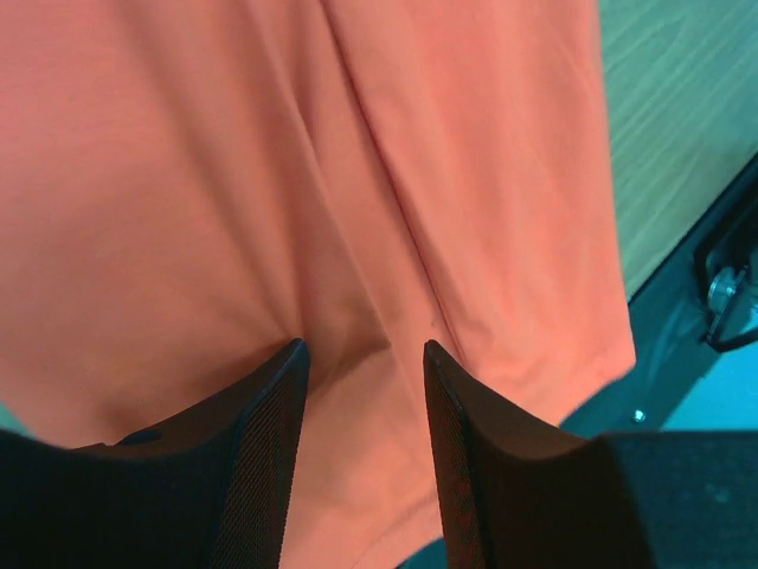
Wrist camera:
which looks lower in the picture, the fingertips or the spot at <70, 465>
The spot at <70, 465>
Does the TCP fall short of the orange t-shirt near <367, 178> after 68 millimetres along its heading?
No
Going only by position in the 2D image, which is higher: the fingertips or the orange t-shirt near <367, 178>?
The orange t-shirt near <367, 178>
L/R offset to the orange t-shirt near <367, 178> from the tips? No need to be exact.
2 millimetres right
